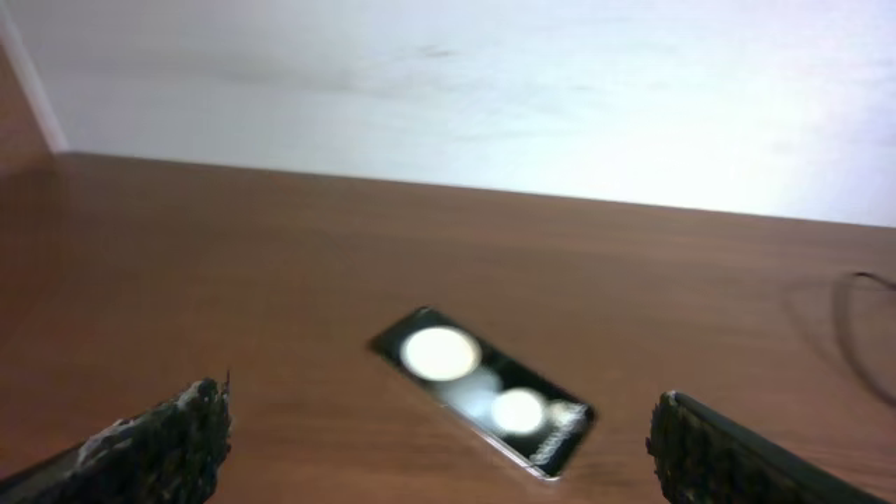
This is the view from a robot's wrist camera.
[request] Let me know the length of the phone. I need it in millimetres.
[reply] It's 169 millimeters long.
